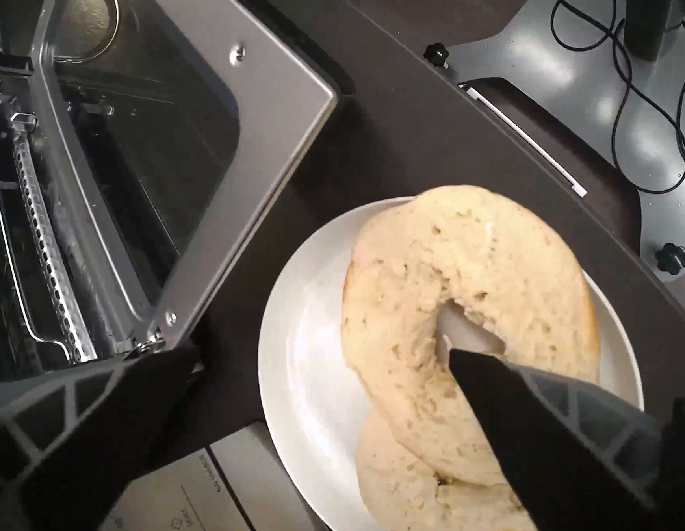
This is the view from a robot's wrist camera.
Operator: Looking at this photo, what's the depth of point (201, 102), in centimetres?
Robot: 27.1 cm, roughly.
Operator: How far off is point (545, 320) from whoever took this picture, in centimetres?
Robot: I'd say 12.5 cm.
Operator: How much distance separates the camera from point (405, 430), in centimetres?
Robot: I'd estimate 14.8 cm.
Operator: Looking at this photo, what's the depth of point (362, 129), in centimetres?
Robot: The camera is 19.7 cm from point (362, 129).
